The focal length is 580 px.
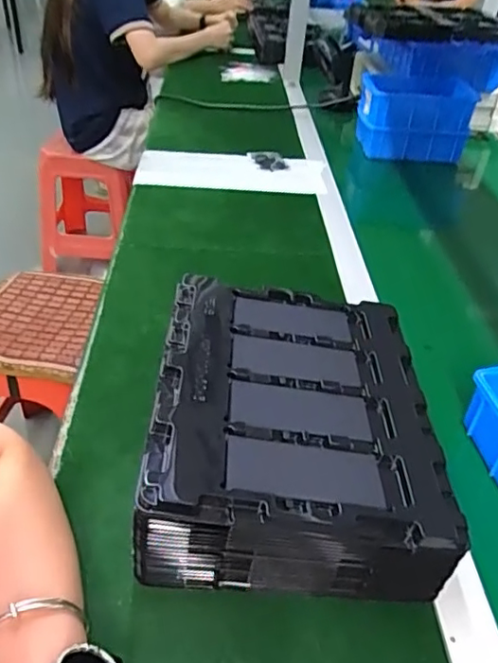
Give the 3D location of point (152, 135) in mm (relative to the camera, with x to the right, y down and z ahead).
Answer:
(-191, -389, 1163)

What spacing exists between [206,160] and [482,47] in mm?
610

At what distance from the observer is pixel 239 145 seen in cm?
125.5

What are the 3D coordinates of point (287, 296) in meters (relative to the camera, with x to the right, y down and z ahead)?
(0.038, -0.035, 0.579)

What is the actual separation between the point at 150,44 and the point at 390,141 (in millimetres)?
770

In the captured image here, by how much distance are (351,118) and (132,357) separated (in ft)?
3.027

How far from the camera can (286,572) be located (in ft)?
1.319

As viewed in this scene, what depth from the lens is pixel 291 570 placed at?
0.400m

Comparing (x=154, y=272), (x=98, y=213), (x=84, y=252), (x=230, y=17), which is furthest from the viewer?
(x=98, y=213)

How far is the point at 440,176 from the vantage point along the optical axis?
3.986 ft

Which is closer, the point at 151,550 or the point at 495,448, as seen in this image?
the point at 151,550

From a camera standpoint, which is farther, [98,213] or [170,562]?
[98,213]

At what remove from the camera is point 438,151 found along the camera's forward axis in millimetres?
1142

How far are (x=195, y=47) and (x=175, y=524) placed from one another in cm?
153.2

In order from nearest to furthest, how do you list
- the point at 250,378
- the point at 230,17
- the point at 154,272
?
the point at 250,378, the point at 154,272, the point at 230,17

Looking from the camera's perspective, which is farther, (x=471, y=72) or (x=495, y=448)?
(x=471, y=72)

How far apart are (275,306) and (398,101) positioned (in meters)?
0.715

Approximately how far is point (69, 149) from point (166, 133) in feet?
2.492

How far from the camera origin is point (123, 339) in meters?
0.632

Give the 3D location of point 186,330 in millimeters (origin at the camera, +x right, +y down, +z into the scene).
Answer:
(-54, -1, 507)

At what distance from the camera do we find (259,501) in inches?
14.74

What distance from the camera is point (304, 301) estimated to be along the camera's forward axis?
58.3cm

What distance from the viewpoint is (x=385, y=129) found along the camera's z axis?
110.9 centimetres
